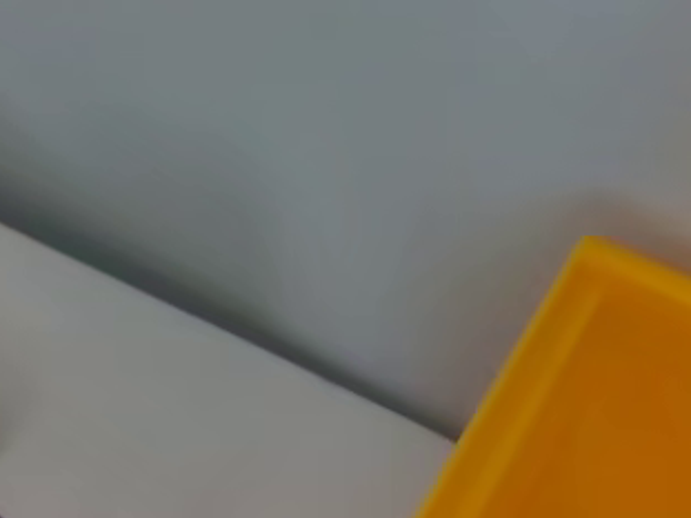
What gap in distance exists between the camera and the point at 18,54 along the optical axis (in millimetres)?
416

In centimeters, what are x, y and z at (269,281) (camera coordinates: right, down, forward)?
(-2.3, 0.7, 42.7)

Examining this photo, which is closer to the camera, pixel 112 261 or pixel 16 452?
pixel 16 452

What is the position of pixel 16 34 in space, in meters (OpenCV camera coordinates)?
(-0.096, -0.067, 0.409)

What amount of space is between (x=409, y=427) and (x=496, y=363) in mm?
35

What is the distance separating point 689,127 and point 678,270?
0.048m

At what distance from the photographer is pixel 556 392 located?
31.4 centimetres

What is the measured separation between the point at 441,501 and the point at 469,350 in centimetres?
12.1

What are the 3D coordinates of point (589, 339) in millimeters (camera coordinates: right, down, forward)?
(60, 20, 327)

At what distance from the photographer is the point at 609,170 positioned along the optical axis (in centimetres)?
32.3

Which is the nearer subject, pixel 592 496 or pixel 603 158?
pixel 603 158

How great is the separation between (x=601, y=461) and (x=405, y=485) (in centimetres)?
6.5

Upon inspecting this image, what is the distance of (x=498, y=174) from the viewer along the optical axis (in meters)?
0.343

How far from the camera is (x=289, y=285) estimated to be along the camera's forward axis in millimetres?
423

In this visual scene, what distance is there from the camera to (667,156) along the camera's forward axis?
31.1 centimetres

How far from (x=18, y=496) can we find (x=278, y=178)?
11.2 cm

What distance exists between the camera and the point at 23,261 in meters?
0.442

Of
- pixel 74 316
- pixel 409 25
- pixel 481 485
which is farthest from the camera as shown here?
pixel 74 316

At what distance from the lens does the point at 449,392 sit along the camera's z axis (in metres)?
0.419

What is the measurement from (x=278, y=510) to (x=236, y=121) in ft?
0.361

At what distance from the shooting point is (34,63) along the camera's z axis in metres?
0.414

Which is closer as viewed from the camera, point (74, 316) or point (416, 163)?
point (416, 163)

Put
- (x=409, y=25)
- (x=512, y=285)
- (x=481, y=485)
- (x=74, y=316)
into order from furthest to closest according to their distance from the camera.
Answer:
(x=74, y=316), (x=512, y=285), (x=409, y=25), (x=481, y=485)
